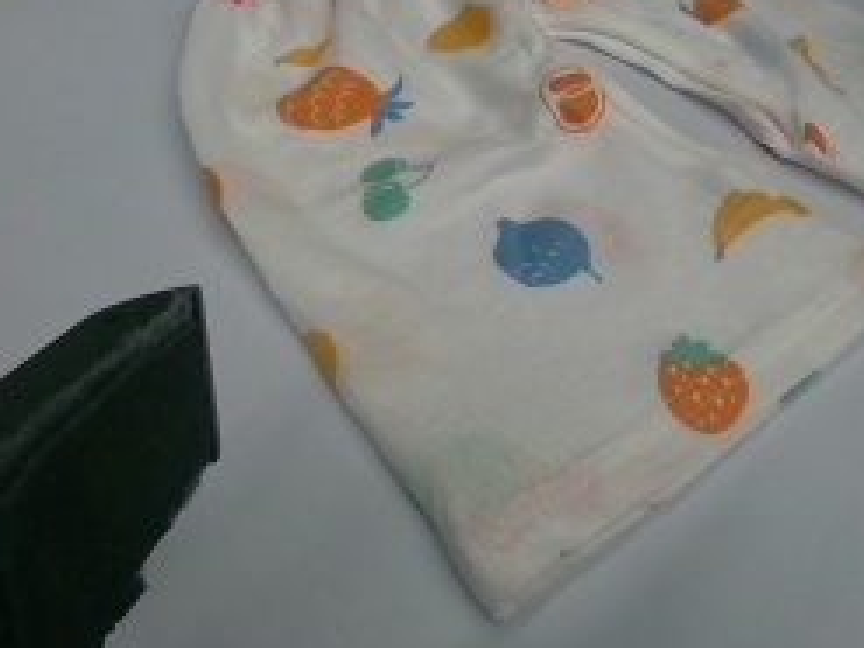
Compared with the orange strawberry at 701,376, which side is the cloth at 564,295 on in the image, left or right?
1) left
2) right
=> 1) left
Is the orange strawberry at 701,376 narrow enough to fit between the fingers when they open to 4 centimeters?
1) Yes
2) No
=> 1) Yes
